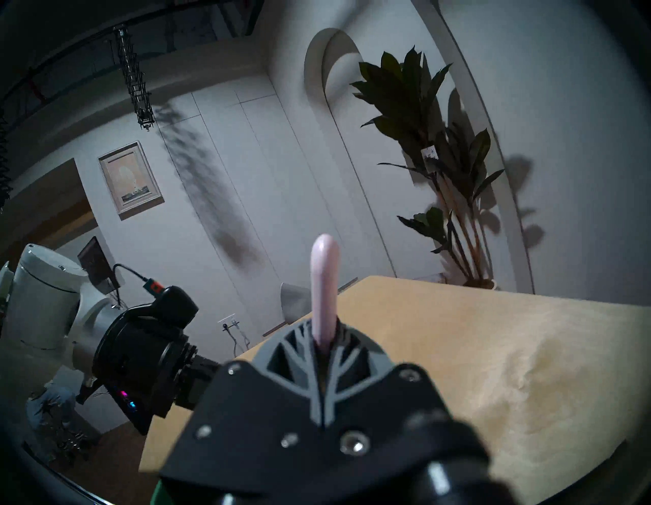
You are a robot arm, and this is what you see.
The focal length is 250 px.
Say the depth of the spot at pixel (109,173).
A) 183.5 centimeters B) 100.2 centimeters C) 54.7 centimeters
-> A) 183.5 centimeters
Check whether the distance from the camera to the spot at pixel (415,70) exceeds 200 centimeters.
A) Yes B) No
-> B) No
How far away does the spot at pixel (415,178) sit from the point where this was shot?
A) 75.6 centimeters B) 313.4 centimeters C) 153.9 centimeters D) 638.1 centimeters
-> C) 153.9 centimeters
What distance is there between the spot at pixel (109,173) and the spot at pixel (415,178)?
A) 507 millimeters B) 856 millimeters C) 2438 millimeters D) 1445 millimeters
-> C) 2438 millimeters
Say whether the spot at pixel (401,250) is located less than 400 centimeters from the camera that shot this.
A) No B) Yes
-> B) Yes
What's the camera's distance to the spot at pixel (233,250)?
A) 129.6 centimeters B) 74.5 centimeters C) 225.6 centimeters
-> C) 225.6 centimeters
